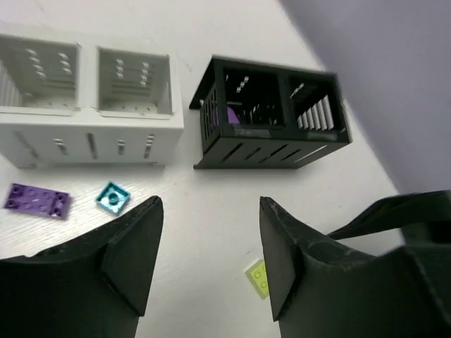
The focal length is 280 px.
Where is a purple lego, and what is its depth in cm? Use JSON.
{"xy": [25, 198], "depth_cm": 30.6}
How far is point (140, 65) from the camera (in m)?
0.281
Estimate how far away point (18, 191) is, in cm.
30.6
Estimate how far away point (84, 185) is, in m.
0.341
